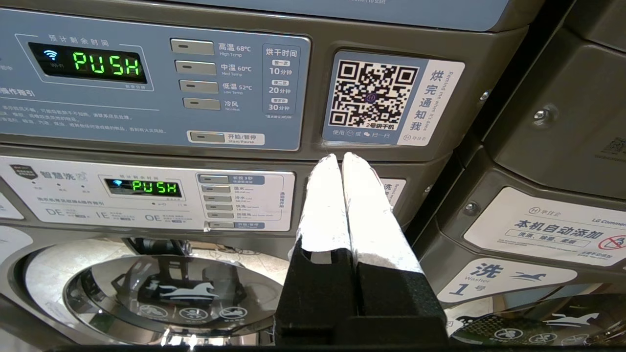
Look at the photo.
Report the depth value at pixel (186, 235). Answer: 14.9 in or so.
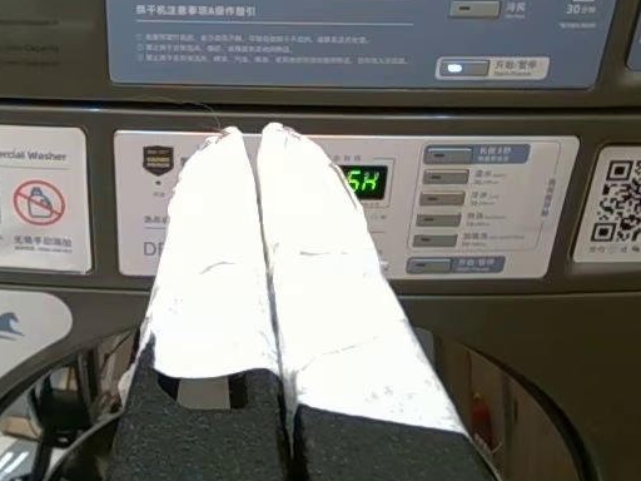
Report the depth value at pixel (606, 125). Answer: 19.8 in or so.
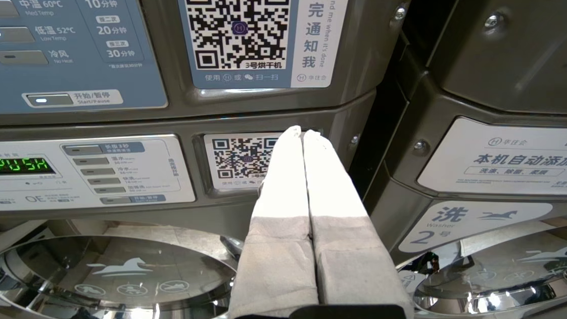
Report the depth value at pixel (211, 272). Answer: 21.5 in or so.
